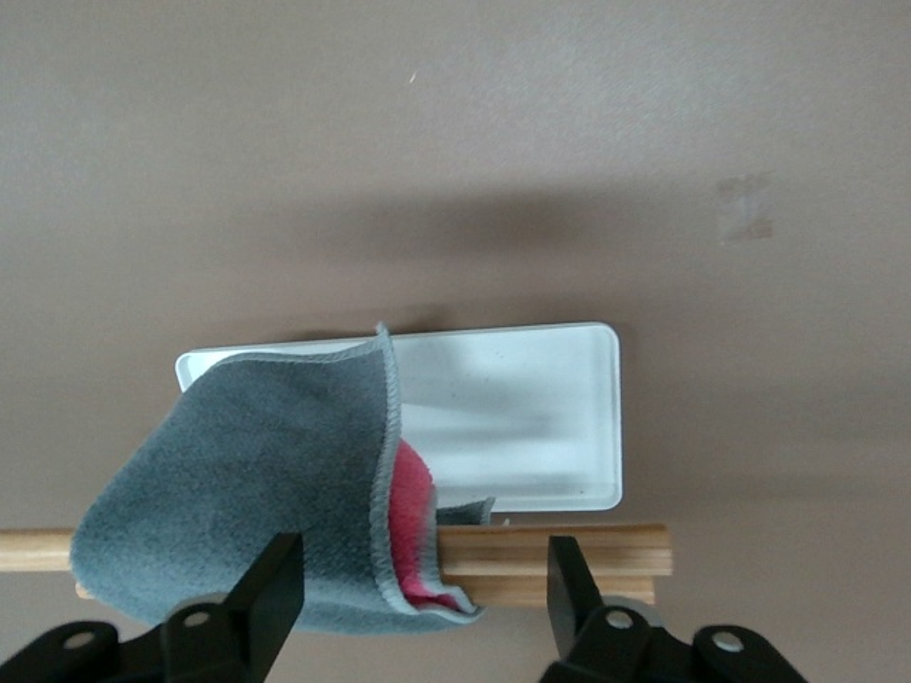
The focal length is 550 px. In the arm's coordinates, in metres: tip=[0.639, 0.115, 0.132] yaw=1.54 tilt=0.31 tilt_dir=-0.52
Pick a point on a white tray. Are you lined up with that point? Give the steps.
White tray: pixel (510, 409)
Spot straight below the gripper: (429, 543)
Offset right in the picture ≈ 0.017 m
Offset up in the picture ≈ -0.020 m (measured in the arm's xy plane; from this camera angle, the point appears above the landing spot)
Picture right, in the arm's axes = (cos(yaw), sin(yaw)) = (cos(1.54), sin(1.54)) = (0.031, 1.000)
Picture up, in the arm's axes = (-sin(yaw), cos(yaw)) = (-1.000, 0.031)
Move = offset right × picture right + offset up × picture up = 0.017 × (0.031, 1.000) + (-0.020) × (-1.000, 0.031) = (0.021, 0.016) m
Target = tip + move = (0.639, 0.115) + (0.021, 0.016) = (0.660, 0.131) m
Distance to move = √(0.021² + 0.016²) = 0.026 m
Lined up (within 0.02 m)? 0.026 ≥ 0.02, so no
